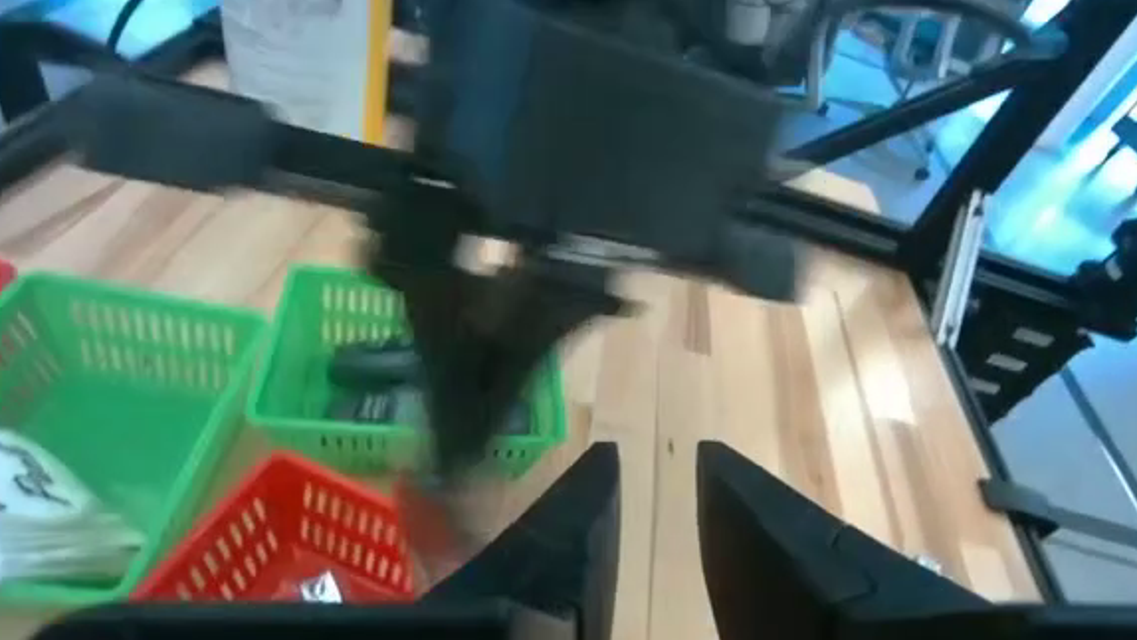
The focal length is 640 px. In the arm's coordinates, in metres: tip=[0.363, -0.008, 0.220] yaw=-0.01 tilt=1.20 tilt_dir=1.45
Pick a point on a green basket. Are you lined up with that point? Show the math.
Green basket: pixel (109, 365)
Spot straight below the gripper: below the picture
Offset right in the picture ≈ -0.228 m
Offset up in the picture ≈ 0.177 m
Picture right, in the arm's axes = (cos(yaw), sin(yaw)) = (cos(-0.01), sin(-0.01)) = (1.000, -0.010)
Picture up, in the arm's axes = (-sin(yaw), cos(yaw)) = (0.010, 1.000)
Move = offset right * picture right + offset up * picture up = -0.228 * (1.000, -0.010) + 0.177 * (0.010, 1.000) = (-0.226, 0.179) m
Goal = tip + move = (0.363, -0.008) + (-0.226, 0.179) = (0.137, 0.171) m
Distance to move = sqrt((-0.226)^2 + 0.179^2) = 0.288 m
Lined up (within 0.02 m)? 0.288 >= 0.02, so no
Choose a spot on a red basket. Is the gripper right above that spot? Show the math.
Red basket: pixel (302, 526)
Spot straight below the gripper: below the picture
Offset right in the picture ≈ -0.104 m
Offset up in the picture ≈ 0.099 m
Picture right, in the arm's axes = (cos(yaw), sin(yaw)) = (cos(-0.01), sin(-0.01)) = (1.000, -0.010)
Picture up, in the arm's axes = (-sin(yaw), cos(yaw)) = (0.010, 1.000)
Move = offset right * picture right + offset up * picture up = -0.104 * (1.000, -0.010) + 0.099 * (0.010, 1.000) = (-0.103, 0.100) m
Goal = tip + move = (0.363, -0.008) + (-0.103, 0.100) = (0.260, 0.092) m
Distance to move = sqrt((-0.103)^2 + 0.100^2) = 0.144 m
Lined up (within 0.02 m)? 0.144 >= 0.02, so no
